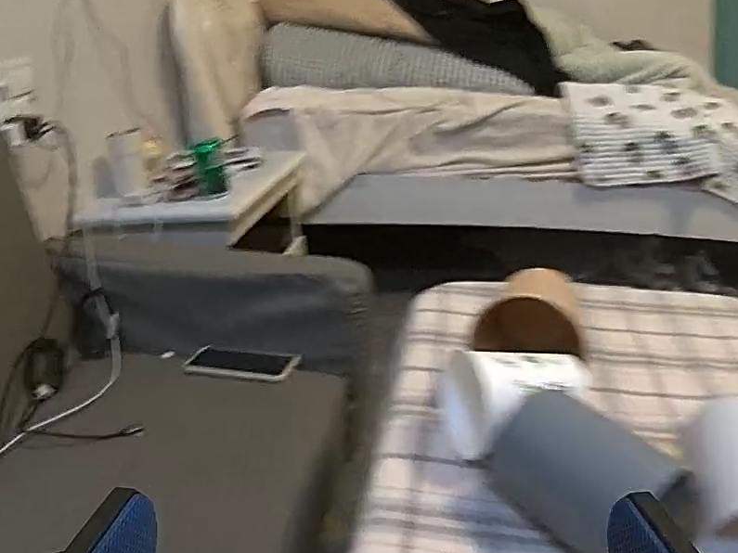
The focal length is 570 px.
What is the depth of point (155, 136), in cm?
136.4
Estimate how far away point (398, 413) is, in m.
0.411
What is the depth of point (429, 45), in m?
1.529
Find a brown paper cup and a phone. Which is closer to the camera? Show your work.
Brown paper cup: at (537, 314), depth ≈ 39.8 cm
Phone: at (233, 364), depth ≈ 83.2 cm
Comparison: 39.8 < 83.2
Answer: brown paper cup
